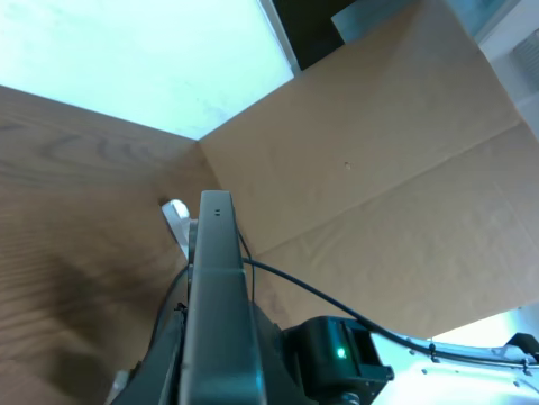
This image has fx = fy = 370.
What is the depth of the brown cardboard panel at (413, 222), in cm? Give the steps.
Physical size ≈ 80.7 cm
Edge pixels: (311, 66), (477, 319)
Apparent size = √((477 - 311)² + (319 - 66)²) = 303 px
Depth = focal length · physical size / apparent size = 370 · 80.7 / 303 = 98.5 cm
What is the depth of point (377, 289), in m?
1.008
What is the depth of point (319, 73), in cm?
104.8
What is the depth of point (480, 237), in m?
0.918
